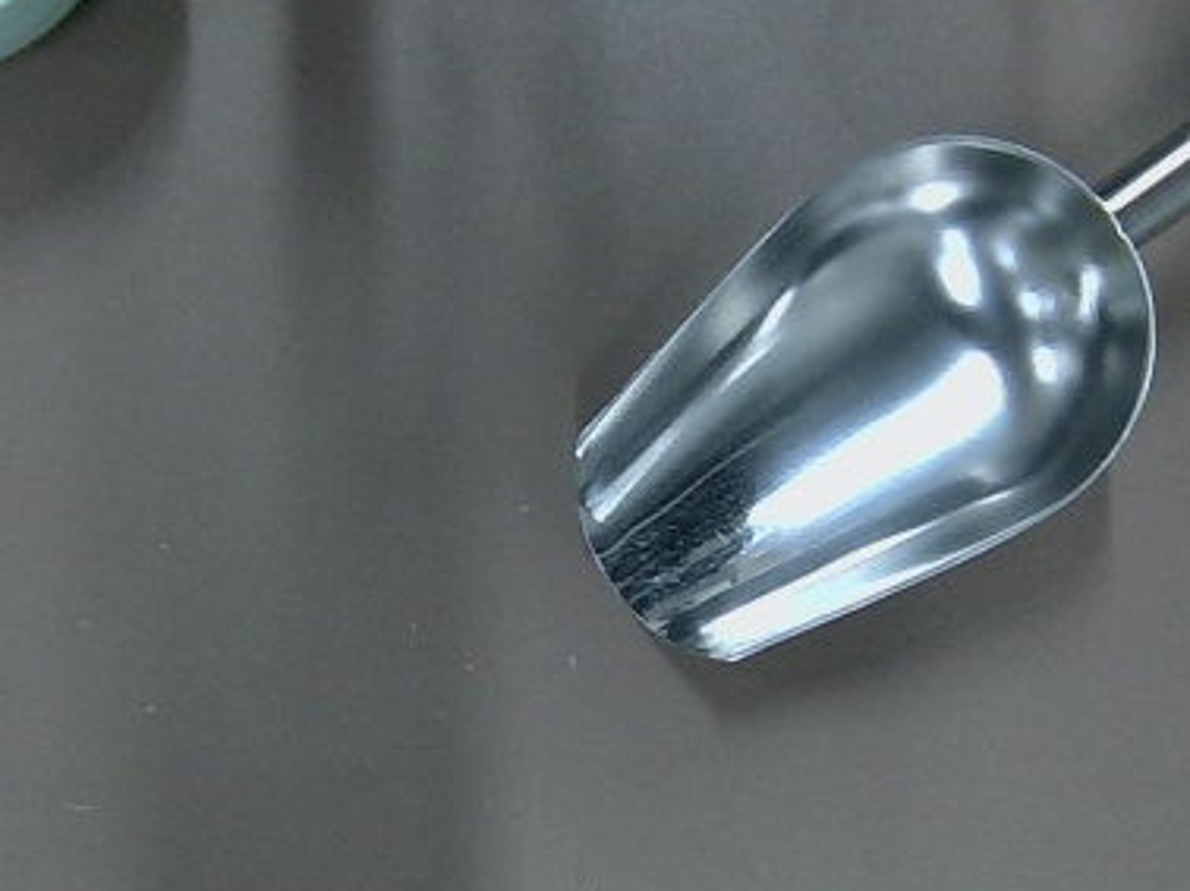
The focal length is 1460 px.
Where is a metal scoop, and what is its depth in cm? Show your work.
Pixel: (914, 373)
Opposite edges: (947, 140), (1130, 423)
Size in the image = √((1130 − 947)² + (423 − 140)²) = 337 px
Real size ≈ 8.2 cm
Depth = focal length × real size / size in the image = 1460 × 8.2 / 337 = 35.5 cm
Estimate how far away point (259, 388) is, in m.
0.405
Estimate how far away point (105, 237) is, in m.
0.410
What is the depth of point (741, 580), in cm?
37.5
